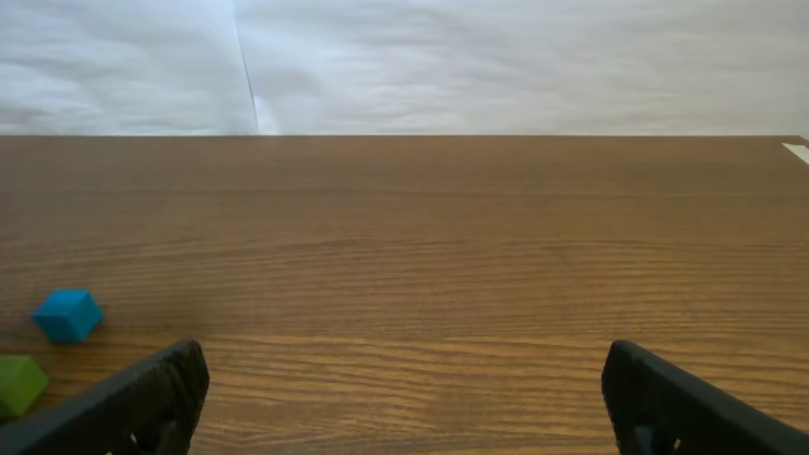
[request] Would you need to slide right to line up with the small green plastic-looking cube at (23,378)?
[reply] No
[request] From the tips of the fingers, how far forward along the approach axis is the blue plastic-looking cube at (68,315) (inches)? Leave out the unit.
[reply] 6.1
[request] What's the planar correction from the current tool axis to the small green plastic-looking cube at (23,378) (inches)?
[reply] 9.3 left and 5.0 down
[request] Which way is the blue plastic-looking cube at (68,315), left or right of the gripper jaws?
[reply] left
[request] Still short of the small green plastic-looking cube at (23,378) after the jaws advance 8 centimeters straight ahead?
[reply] Yes
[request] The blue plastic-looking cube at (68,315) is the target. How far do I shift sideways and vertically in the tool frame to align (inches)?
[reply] 9.6 left and 4.7 down
